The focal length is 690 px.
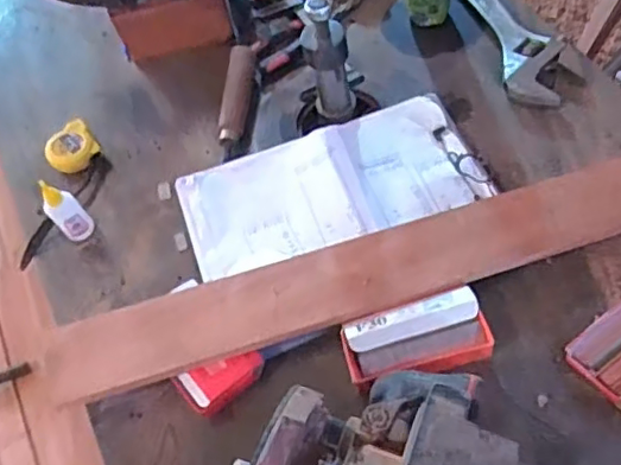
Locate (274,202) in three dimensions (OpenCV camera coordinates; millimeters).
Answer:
(-39, -33, 760)

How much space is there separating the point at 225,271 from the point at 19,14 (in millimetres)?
557

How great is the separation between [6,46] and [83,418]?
1.905ft

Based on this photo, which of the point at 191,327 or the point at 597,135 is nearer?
the point at 191,327

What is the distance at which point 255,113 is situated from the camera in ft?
2.799

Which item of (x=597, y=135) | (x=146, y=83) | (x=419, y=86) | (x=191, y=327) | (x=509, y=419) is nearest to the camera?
(x=509, y=419)

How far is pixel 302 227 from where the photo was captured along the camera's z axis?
741mm

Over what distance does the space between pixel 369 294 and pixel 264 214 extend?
0.166 metres

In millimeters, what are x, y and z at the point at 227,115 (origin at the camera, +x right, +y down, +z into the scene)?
(-99, -140, 833)

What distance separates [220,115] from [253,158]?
7.4 cm

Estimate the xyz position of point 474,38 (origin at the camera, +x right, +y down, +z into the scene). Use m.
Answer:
(0.207, -0.245, 0.858)

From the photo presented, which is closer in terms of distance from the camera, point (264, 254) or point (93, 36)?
point (264, 254)

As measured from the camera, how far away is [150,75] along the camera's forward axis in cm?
92.7

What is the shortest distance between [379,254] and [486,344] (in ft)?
0.446

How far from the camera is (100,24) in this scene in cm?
98.2

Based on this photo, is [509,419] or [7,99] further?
[7,99]

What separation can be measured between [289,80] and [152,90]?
18.3 centimetres

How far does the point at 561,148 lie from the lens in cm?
74.2

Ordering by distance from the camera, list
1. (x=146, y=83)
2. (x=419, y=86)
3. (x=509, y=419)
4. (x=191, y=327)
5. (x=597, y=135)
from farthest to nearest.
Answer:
(x=146, y=83), (x=419, y=86), (x=597, y=135), (x=191, y=327), (x=509, y=419)

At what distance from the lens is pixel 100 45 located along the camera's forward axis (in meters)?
0.969

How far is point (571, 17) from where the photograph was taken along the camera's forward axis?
1.758 metres

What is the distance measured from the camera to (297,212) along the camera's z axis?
2.456 ft

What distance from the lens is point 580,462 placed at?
0.576m
